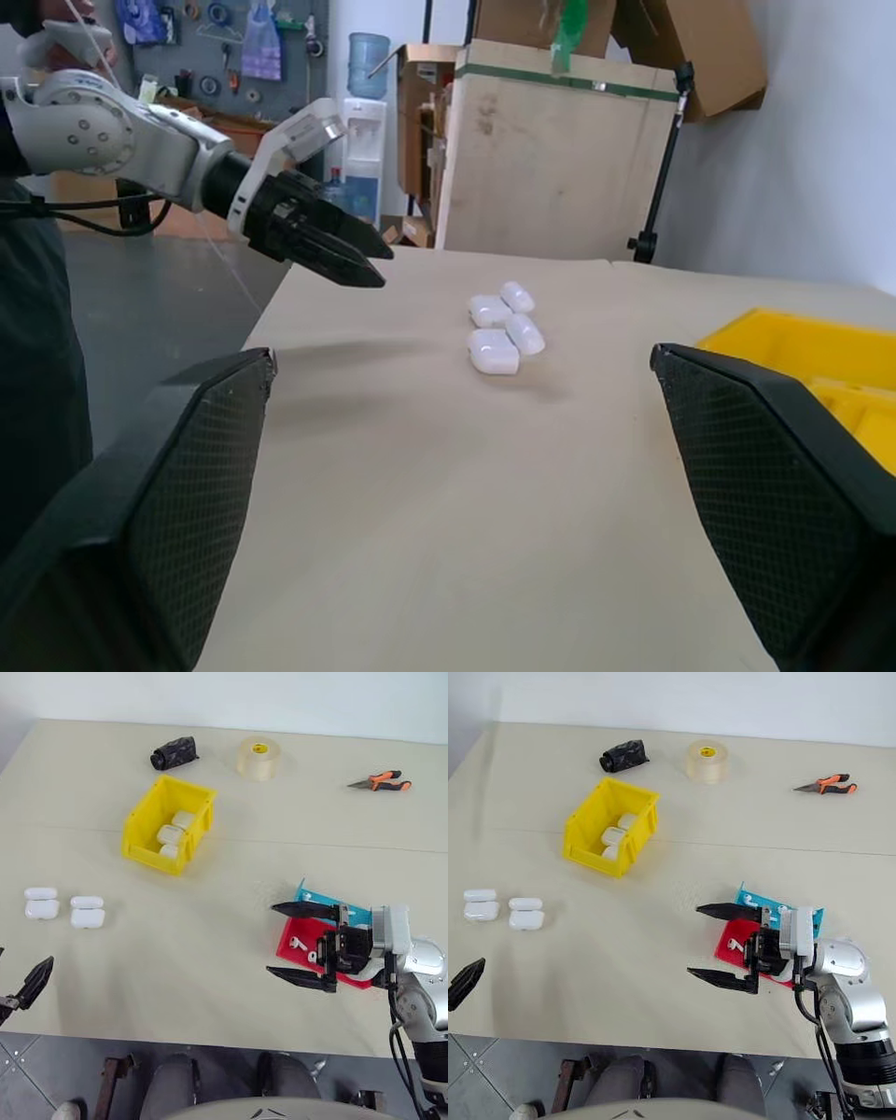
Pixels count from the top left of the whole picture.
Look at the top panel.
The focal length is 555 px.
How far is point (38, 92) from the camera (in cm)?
31.7
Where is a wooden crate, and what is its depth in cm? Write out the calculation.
Position in the image: (561, 154)
Endpoints: (446, 142), (658, 171)
Size in pixels = √((658 − 446)² + (171 − 142)²) = 214 px
True size ≈ 39.3 cm
Depth = focal length × true size ÷ size in pixels = 555 × 39.3 ÷ 214 = 101.9 cm
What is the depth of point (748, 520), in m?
0.07
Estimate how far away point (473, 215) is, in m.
1.04
